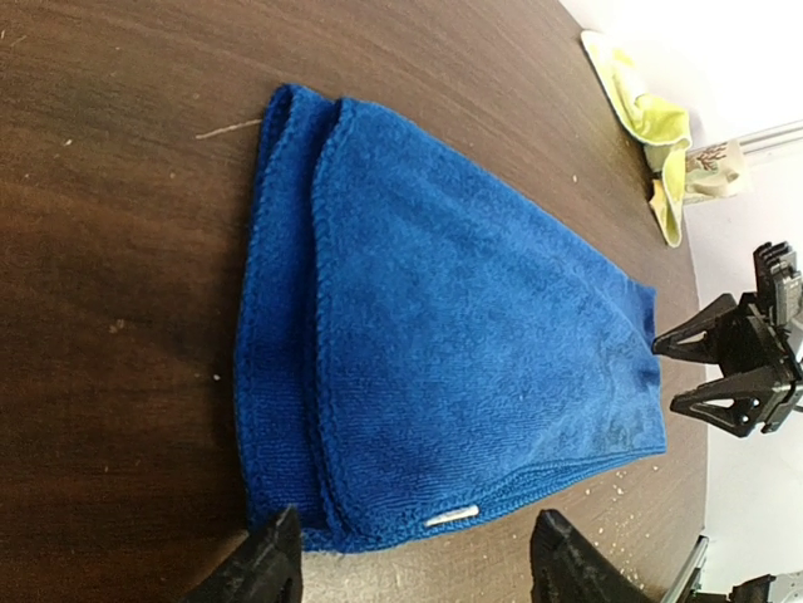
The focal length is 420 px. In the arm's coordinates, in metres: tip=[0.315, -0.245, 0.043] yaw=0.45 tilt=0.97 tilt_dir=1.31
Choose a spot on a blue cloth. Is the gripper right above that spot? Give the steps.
Blue cloth: at (444, 357)
Where the gripper would land: (374, 521)
Gap right in the image ≈ 0.034 m
Gap up in the image ≈ 0.049 m
Image right, in the arm's axes = (cos(yaw), sin(yaw)) = (cos(0.45), sin(0.45)) = (0.900, 0.435)
Image up, in the arm's axes = (-sin(yaw), cos(yaw)) = (-0.435, 0.900)
Move = gap right * image right + gap up * image up = 0.034 * (0.900, 0.435) + 0.049 * (-0.435, 0.900) = (0.009, 0.059) m
New position = tip + move = (0.315, -0.245) + (0.009, 0.059) = (0.324, -0.186) m
Length of the move = sqrt(0.009^2 + 0.059^2) = 0.060 m
Lined up (within 0.02 m)? 0.060 >= 0.02, so no
